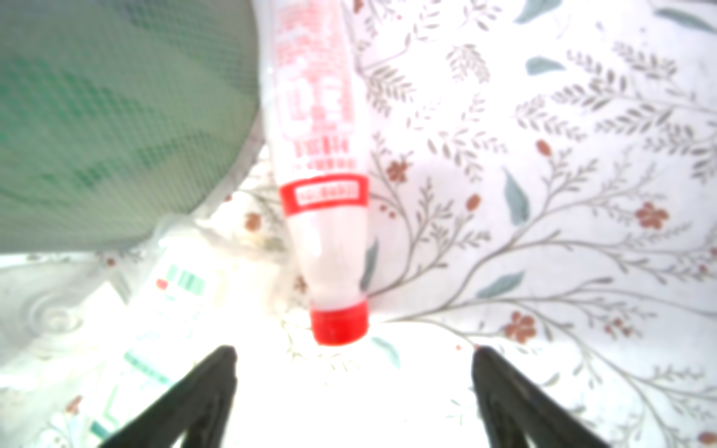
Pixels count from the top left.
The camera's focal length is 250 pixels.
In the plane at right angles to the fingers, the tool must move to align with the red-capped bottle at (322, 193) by one centimetre to the left and five centimetres up.
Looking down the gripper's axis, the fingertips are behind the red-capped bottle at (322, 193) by four centimetres.
